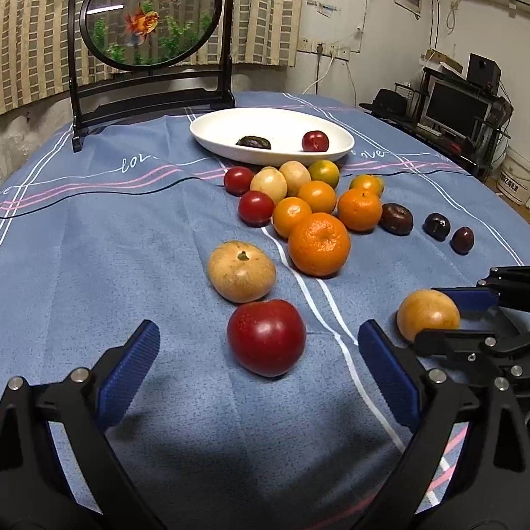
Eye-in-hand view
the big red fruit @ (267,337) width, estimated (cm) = 4.0
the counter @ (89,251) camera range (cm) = 19.1
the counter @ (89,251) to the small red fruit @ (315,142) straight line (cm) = 30.6
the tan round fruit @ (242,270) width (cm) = 4.5
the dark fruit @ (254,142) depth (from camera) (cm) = 31.5
